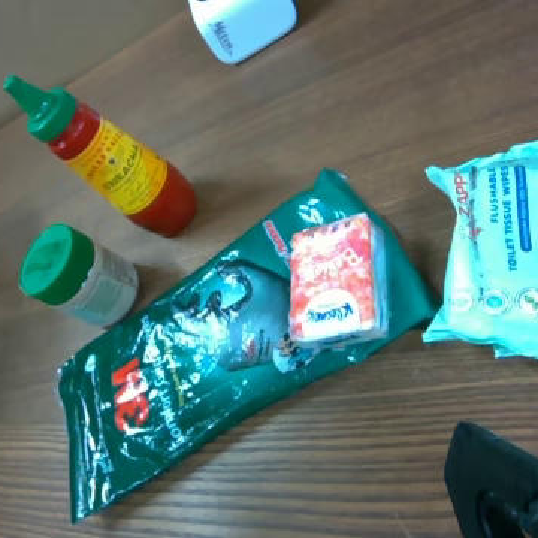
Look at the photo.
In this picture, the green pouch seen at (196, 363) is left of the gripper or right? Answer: left
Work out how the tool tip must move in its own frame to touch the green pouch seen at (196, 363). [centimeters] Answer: left 1.4 cm, down 13.6 cm, forward 21.7 cm
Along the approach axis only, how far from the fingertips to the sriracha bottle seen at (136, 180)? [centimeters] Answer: 30.8 cm
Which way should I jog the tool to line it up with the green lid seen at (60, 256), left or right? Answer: left
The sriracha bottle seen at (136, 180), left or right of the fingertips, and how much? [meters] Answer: left 0.063 m
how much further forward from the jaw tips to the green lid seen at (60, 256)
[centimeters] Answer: 27.9 cm
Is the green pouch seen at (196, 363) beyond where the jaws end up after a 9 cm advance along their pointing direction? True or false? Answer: true
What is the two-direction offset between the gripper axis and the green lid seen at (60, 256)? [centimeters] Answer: left 12.3 cm, down 7.9 cm
